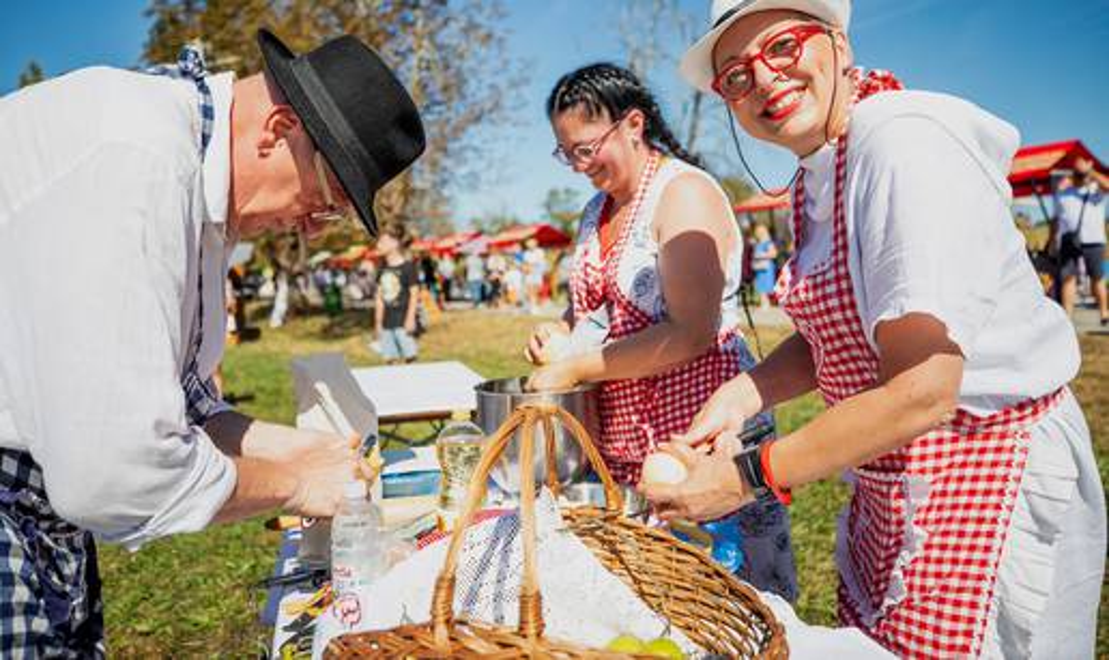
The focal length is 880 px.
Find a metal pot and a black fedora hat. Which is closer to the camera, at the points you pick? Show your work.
Metal pot: at (564, 441), depth ≈ 161.9 cm
Black fedora hat: at (349, 112), depth ≈ 120.7 cm
Compare the depths: 120.7 < 161.9
Closer to the camera: black fedora hat
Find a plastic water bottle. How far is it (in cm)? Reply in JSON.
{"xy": [355, 542], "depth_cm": 127.6}
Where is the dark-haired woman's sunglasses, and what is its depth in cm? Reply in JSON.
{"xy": [583, 149], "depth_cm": 173.4}
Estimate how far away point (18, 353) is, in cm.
96.1
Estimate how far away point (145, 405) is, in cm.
94.1
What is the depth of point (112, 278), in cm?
91.9
